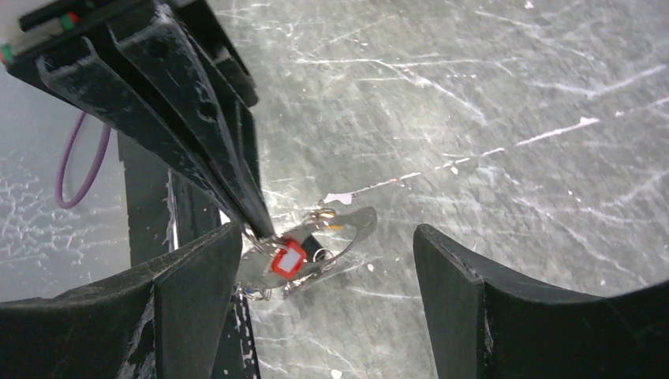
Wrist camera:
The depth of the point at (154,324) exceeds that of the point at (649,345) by 4.0cm.
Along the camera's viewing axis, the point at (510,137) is 38.8cm out.
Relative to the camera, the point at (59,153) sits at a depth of 43.3cm.
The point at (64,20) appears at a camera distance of 12.0cm.
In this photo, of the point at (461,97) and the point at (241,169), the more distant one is the point at (461,97).
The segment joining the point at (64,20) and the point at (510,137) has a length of 39.6cm.
